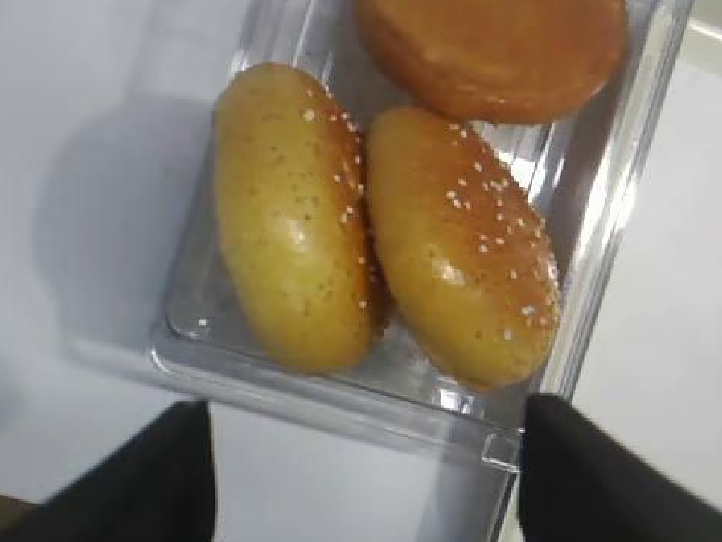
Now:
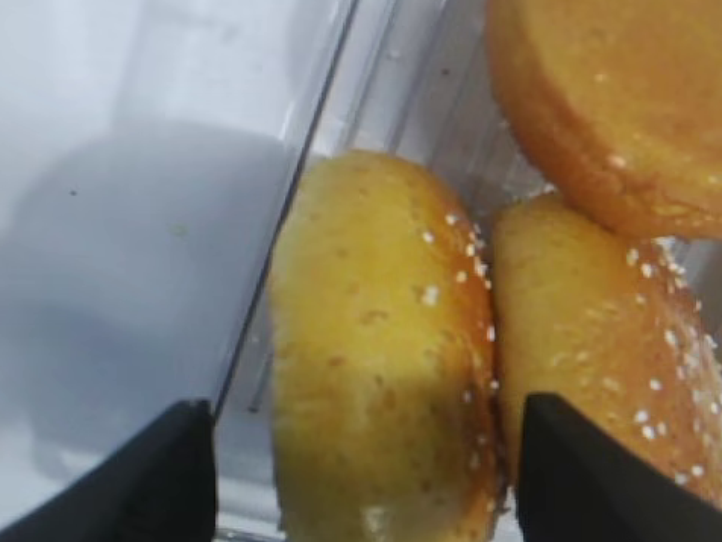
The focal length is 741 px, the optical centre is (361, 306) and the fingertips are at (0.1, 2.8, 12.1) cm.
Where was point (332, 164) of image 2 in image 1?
[245, 72]
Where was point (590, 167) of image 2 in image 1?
[414, 64]
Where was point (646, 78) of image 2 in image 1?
[445, 14]
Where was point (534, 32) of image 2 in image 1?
out of view
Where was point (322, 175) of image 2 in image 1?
[238, 79]
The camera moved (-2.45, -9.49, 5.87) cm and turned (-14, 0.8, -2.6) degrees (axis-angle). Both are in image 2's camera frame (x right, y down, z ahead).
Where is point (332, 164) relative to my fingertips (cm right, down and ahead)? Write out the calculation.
Same point in image 1: (245, 72)
Lens distortion: small
Corrected for the turn = (245, 72) rotated by (14, -0.8, 2.6) degrees = (236, -156)
Parallax in y = -156 - 164 = -320 px
Pixels from centre = -156 - 306 = -462 px
Depth = (focal length * move down - pixels from centre * move ahead) / parallax = (741 * (-9.49) - (-462) * 5.87) / (-320) = (-7032.09 - (-2711.94)) / (-320) = -4320.15 / (-320) = 13.5 cm
Right of the camera = (x - centre x) * depth / focal length = (332 - 361) * 13.5 / 741 = -0.5 cm
Down from the camera = (y - centre y) * depth / focal length = (164 - 306) * 13.5 / 741 = -2.6 cm
From the fingertips = (right, down, depth) - fingertips = (-0.5, -2.6, 13.5) - (0.1, 2.8, 12.1) = (-0.6, -5.4, 1.4) cm
Is that point where the fingertips would close? no
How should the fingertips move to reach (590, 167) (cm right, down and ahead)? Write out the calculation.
Same point in image 1: (414, 64)
Lens distortion: small
Corrected for the turn = (414, 64) rotated by (14, -0.8, 2.6) degrees = (426, -155)
Parallax in y = -155 - 167 = -322 px
Pixels from centre = -155 - 306 = -461 px
Depth = (focal length * move down - pixels from centre * move ahead) / parallax = (741 * (-9.49) - (-461) * 5.87) / (-322) = (-7032.09 - (-2706.07)) / (-322) = -4326.02 / (-322) = 13.4 cm
Right of the camera = (x - centre x) * depth / focal length = (590 - 361) * 13.4 / 741 = 4.1 cm
Down from the camera = (y - centre y) * depth / focal length = (167 - 306) * 13.4 / 741 = -2.5 cm
From the fingertips = (right, down, depth) - fingertips = (4.1, -2.5, 13.4) - (0.1, 2.8, 12.1) = (4.0, -5.3, 1.3) cm
Is that point where the fingertips would close? no
